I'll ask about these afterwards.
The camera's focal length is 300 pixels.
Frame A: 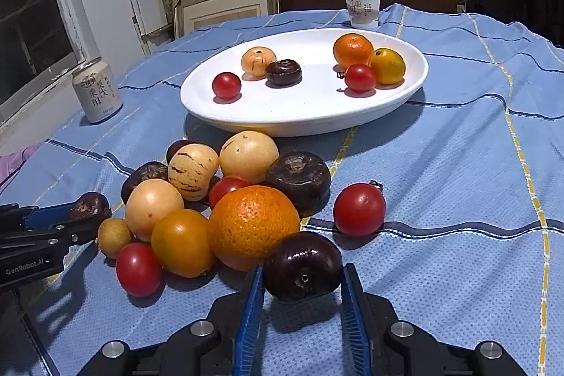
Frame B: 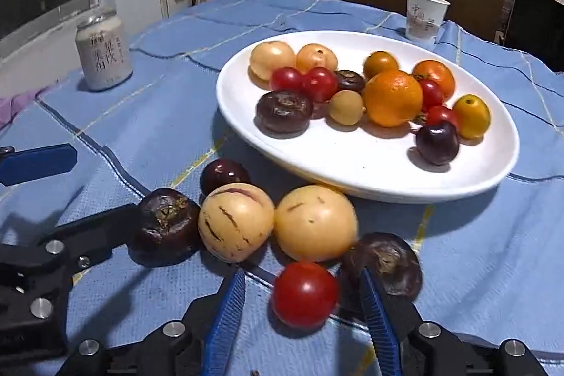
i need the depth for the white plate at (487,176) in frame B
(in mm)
165 millimeters

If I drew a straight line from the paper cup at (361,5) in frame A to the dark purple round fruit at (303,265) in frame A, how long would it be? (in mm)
519 millimeters

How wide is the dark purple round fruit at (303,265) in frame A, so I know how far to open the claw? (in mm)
32 millimeters

